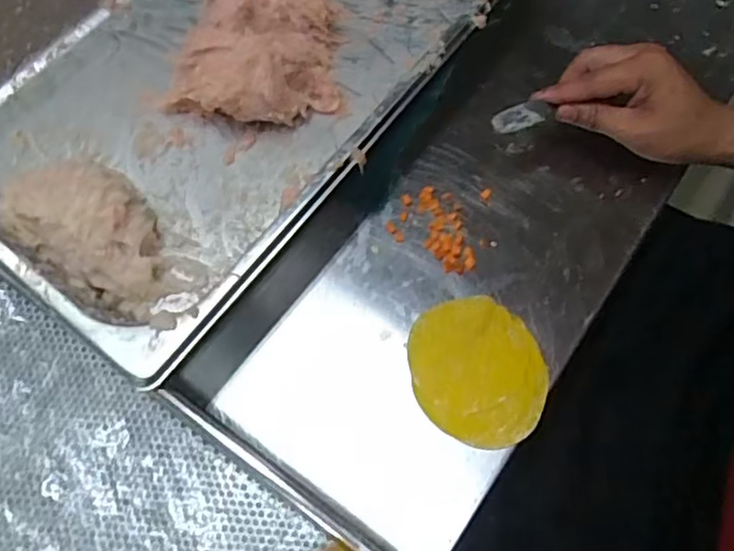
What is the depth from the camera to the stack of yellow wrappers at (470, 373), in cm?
42.5
